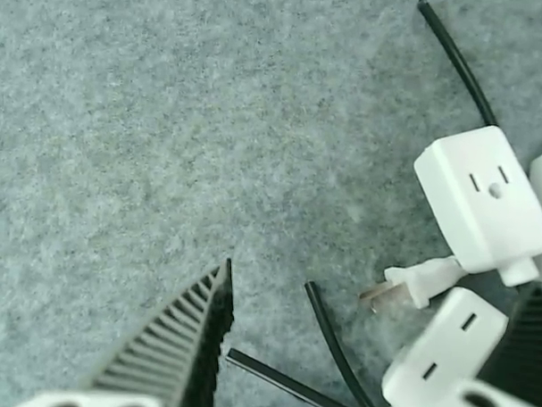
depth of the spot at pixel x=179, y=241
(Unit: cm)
17.9 cm
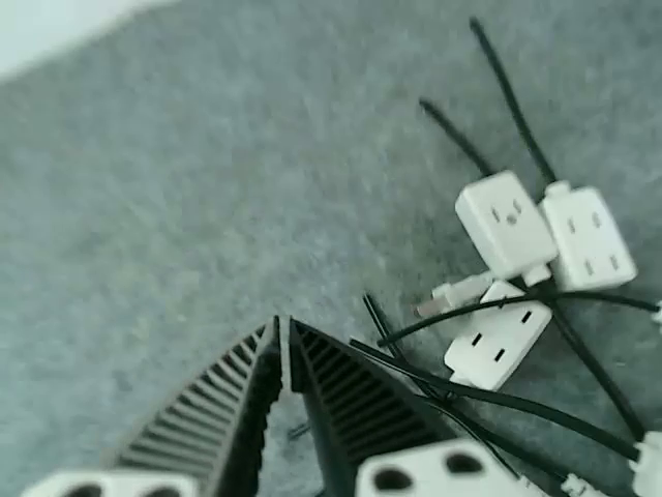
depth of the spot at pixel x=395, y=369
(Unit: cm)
23.1 cm
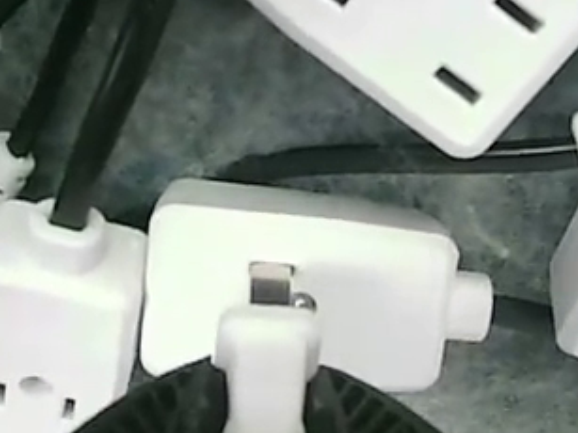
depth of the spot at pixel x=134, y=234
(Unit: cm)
14.7 cm
